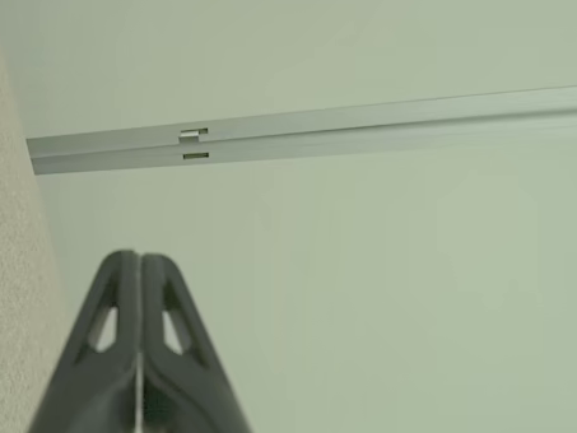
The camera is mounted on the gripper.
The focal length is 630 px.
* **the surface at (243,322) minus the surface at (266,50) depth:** 0.20 metres.
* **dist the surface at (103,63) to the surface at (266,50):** 0.19 metres.
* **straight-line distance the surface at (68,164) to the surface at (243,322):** 0.35 metres.
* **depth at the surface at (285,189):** 0.82 metres.
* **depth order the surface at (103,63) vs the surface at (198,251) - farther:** The surface at (198,251).
